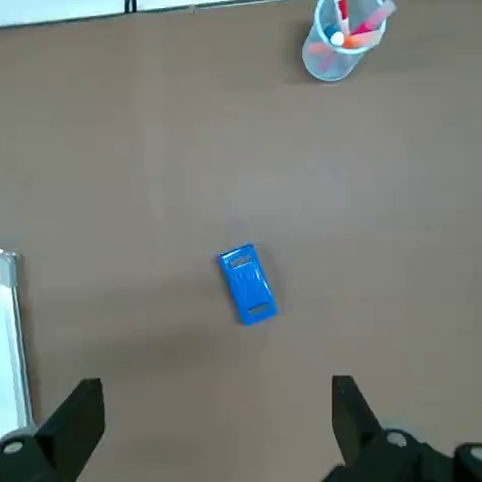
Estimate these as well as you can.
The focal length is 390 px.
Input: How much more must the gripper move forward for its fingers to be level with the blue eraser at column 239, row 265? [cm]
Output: Looks like 38.5 cm.
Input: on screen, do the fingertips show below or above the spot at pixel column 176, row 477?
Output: In the photo, the fingertips are above the spot at pixel column 176, row 477.
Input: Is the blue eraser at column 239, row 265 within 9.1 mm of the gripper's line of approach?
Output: no
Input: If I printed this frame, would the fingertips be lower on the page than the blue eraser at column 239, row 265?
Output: Yes.
